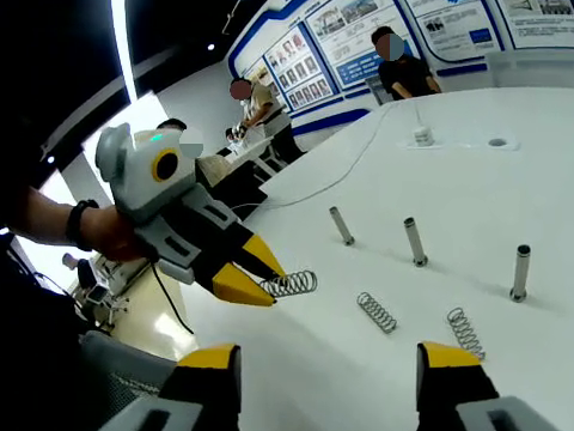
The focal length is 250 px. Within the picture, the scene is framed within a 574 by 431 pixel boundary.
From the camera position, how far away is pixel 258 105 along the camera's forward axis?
235.6cm

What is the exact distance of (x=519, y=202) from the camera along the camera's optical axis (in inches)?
8.40

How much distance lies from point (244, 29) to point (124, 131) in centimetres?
434.7

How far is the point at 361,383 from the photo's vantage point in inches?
6.71

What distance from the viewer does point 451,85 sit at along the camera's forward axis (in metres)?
1.63

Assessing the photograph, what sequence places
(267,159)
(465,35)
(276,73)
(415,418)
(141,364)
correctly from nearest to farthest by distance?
1. (415,418)
2. (141,364)
3. (465,35)
4. (267,159)
5. (276,73)

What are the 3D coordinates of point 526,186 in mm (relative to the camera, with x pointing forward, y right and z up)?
(223, 318, 47)

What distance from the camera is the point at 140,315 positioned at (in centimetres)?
258.3

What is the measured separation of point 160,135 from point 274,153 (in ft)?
7.97

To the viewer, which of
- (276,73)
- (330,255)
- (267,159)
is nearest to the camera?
(330,255)

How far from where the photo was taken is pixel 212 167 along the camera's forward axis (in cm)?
101.3

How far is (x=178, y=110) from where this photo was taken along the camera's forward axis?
4151mm

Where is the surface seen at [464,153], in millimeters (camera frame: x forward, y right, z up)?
(373, 323, 121)

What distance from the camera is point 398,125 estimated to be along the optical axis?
70.6cm

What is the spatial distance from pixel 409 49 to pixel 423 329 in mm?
2423

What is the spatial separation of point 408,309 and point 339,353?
79 millimetres

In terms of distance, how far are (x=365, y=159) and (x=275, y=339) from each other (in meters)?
0.47

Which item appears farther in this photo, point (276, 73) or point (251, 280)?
point (276, 73)

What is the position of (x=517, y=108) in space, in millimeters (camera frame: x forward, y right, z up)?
(410, 586, 304)

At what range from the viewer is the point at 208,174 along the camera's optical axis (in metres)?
0.99

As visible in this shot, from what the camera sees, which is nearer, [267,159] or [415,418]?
[415,418]

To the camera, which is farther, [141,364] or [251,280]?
[141,364]

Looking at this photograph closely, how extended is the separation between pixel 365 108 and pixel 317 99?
0.79m
